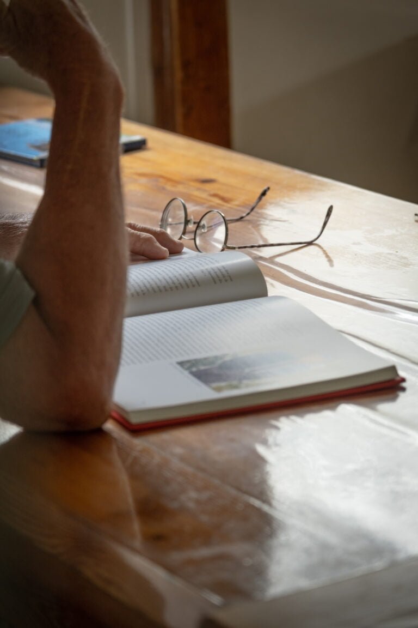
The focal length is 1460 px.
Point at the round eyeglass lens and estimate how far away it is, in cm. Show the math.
Pixel: (211, 232)
Edge pixels: (206, 252), (216, 210)
Size in pixels = sqrt((216 - 206)^2 + (252 - 210)^2) = 43 px
True size: about 4.4 cm
Depth = focal length * true size / size in pixels = 1460 * 4.4 / 43 = 149.4 cm
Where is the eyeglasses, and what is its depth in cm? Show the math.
Pixel: (216, 227)
Edge pixels: (160, 223), (321, 232)
Size in pixels = sqrt((321 - 160)^2 + (232 - 223)^2) = 161 px
True size: about 16.3 cm
Depth = focal length * true size / size in pixels = 1460 * 16.3 / 161 = 147.8 cm
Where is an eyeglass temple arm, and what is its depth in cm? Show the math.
Pixel: (289, 243)
Edge pixels: (225, 247), (326, 223)
Size in pixels = sqrt((326 - 225)^2 + (247 - 223)^2) = 104 px
True size: about 10.6 cm
Depth = focal length * true size / size in pixels = 1460 * 10.6 / 104 = 148.8 cm
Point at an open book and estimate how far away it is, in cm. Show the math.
Pixel: (227, 344)
Edge pixels: (124, 334), (394, 367)
Size in pixels = sqrt((394 - 124)^2 + (367 - 334)^2) = 272 px
True size: about 20.9 cm
Depth = focal length * true size / size in pixels = 1460 * 20.9 / 272 = 112.2 cm
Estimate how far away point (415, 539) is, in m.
0.933
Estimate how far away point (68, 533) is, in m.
0.947
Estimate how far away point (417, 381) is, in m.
1.119
